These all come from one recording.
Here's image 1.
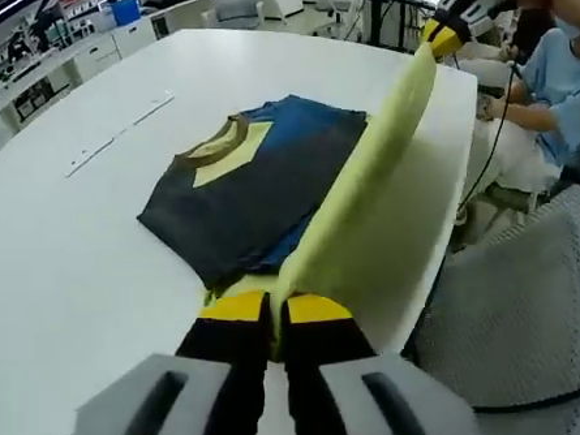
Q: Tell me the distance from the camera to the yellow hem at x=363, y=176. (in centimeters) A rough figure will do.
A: 15cm.
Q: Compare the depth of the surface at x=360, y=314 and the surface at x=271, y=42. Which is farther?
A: The surface at x=271, y=42.
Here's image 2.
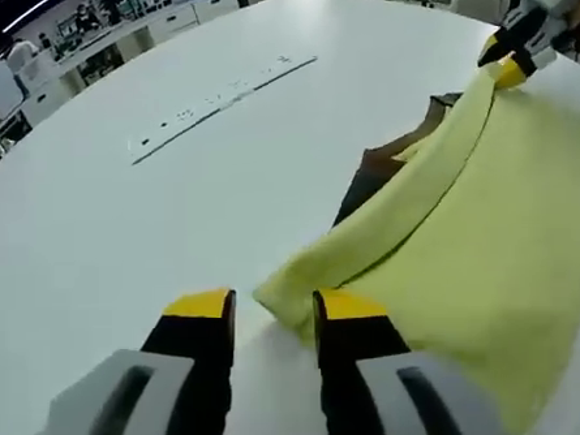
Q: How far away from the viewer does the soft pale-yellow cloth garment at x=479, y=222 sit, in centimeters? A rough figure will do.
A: 15cm.
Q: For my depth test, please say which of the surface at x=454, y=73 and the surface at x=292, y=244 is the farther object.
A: The surface at x=454, y=73.
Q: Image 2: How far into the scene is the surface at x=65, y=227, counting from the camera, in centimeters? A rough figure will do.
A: 23cm.
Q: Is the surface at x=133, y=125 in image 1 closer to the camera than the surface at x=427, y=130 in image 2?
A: No.
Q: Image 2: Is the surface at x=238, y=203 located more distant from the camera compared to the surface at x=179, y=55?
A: No.
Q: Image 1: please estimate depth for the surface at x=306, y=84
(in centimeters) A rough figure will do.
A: 49cm.
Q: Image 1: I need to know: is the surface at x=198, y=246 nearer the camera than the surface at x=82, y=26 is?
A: Yes.
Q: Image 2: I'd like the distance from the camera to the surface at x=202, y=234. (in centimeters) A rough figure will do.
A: 20cm.
